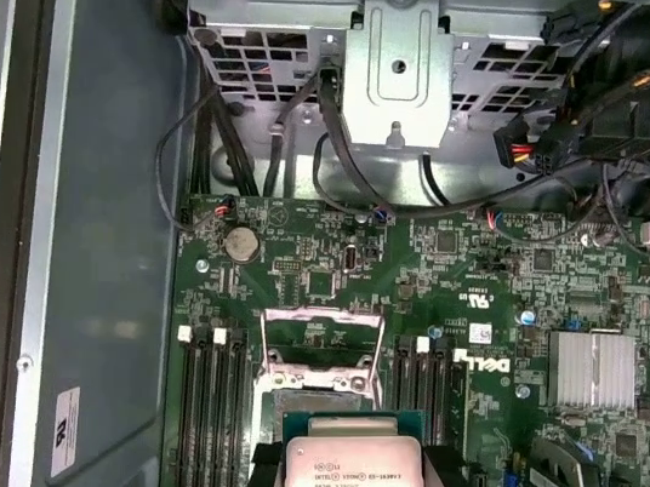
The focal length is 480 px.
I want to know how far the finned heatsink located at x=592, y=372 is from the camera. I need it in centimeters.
27.2 cm

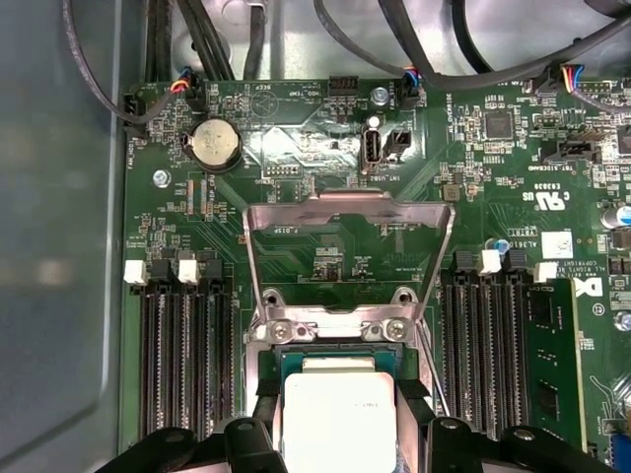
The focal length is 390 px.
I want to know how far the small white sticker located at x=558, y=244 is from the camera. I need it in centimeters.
16.5 cm

